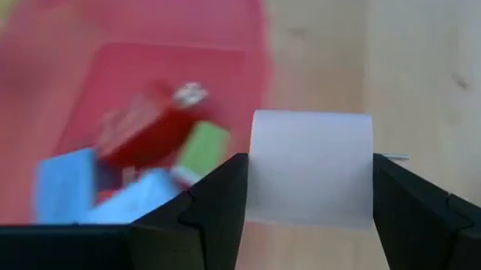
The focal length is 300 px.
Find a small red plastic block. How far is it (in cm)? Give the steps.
Location: (146, 130)
Edges: (106, 162), (177, 105)
Size in pixels = √((177 − 106)² + (162 − 105)²) = 91 px
Actual size ≈ 5.7 cm
Depth = focal length × actual size ÷ size in pixels = 300 × 5.7 ÷ 91 = 18.8 cm
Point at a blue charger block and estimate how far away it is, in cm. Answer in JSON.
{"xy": [65, 182], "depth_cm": 20.4}
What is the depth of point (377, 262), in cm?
17.8
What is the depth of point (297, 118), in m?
0.112
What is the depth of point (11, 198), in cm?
23.8
